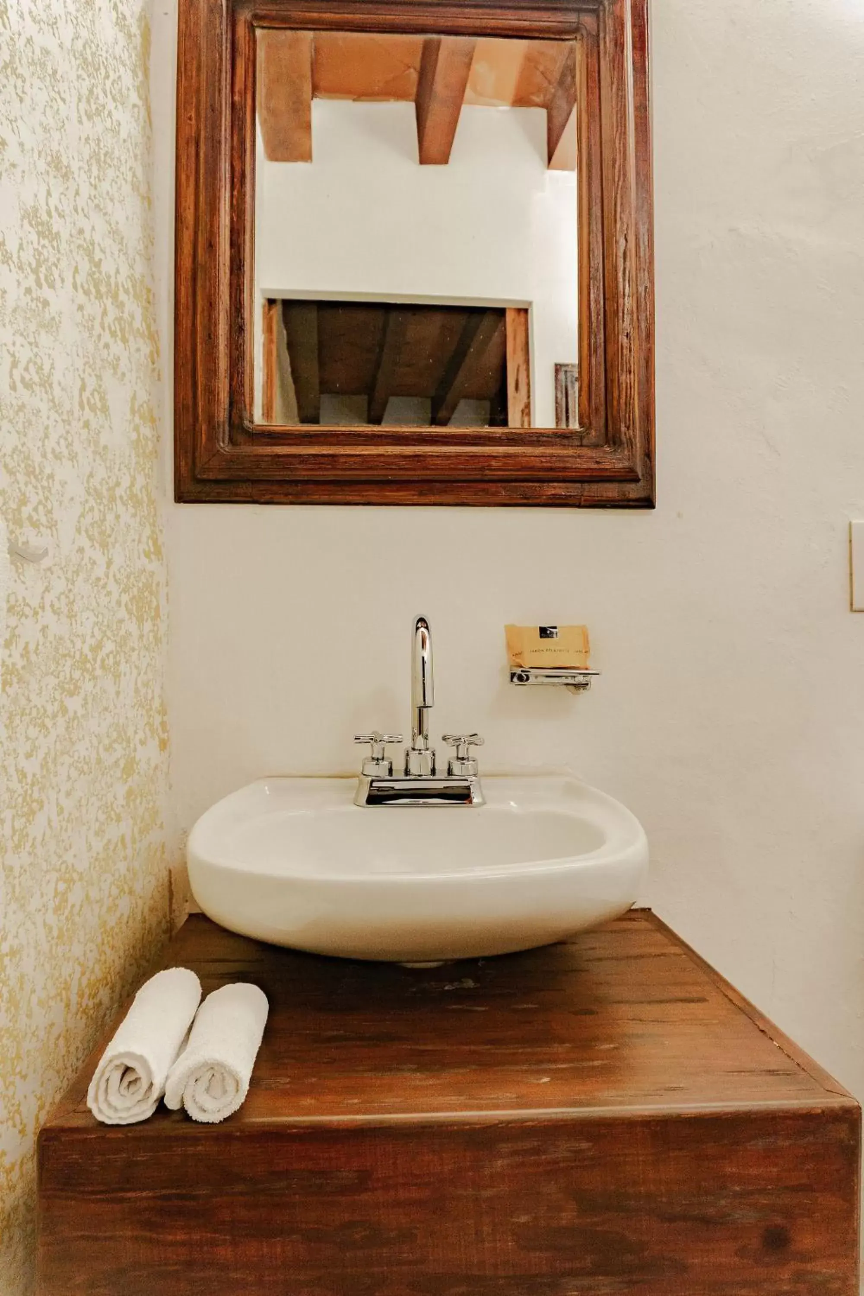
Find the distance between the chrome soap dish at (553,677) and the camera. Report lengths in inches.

52.4 inches

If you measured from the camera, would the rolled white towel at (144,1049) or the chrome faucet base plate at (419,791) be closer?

the rolled white towel

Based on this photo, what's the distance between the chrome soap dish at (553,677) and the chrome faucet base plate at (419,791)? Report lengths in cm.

24.3 centimetres

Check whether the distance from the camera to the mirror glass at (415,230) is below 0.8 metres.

no

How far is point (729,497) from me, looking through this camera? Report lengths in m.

1.395 metres

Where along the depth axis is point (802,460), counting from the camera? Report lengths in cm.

140.3 centimetres

